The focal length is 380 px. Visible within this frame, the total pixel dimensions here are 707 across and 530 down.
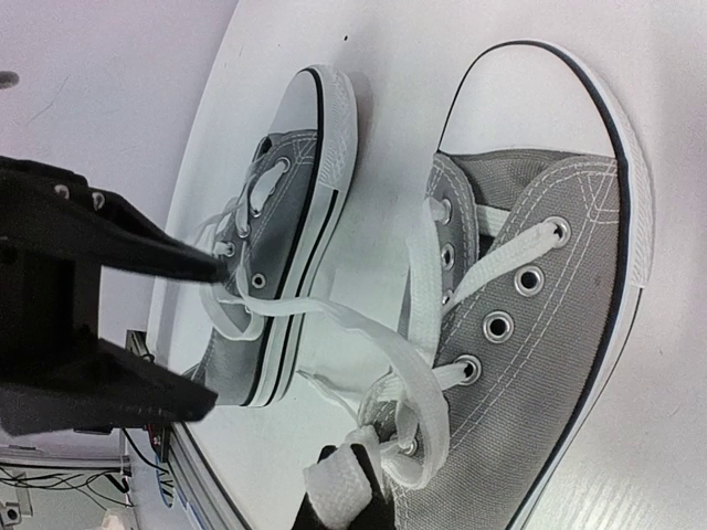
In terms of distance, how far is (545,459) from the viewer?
3.98 inches

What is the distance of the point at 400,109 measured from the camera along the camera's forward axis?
221 mm

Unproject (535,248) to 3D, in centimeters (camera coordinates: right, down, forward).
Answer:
(5.4, -0.5, 10.0)

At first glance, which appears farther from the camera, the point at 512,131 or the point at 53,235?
the point at 512,131

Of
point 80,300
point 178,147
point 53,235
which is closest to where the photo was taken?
point 53,235

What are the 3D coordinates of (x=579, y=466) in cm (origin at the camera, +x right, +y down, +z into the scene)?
(9.0, 7.7, 11.4)

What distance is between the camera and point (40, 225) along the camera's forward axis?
88 millimetres

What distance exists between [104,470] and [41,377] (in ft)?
2.54

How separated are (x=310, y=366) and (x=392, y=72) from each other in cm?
20.4

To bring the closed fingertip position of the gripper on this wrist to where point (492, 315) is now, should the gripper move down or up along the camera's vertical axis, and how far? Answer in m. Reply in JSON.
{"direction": "up", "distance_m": 0.036}

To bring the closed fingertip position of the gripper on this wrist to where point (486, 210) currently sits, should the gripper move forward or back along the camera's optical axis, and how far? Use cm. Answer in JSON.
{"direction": "forward", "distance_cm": 2.6}

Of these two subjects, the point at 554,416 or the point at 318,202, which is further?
the point at 318,202

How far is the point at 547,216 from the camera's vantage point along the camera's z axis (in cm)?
10.2

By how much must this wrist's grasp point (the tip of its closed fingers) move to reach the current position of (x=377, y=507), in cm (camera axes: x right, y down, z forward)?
(0.5, 0.7, -1.4)

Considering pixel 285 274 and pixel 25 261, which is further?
pixel 285 274

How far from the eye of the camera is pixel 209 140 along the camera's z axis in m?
0.52

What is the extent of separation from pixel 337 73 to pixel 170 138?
50.6 centimetres

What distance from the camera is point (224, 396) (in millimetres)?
246

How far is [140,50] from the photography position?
0.55 meters

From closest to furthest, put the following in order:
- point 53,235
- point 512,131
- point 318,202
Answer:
point 53,235, point 512,131, point 318,202

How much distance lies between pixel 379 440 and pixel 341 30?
0.31 m

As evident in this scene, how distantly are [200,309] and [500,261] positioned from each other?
392 millimetres

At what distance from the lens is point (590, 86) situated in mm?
101

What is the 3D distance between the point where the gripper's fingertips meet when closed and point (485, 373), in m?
0.05

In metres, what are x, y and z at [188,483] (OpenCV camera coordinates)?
(-0.187, 0.258, 0.376)

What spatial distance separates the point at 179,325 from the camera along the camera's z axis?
488 mm

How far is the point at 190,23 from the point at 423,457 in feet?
2.58
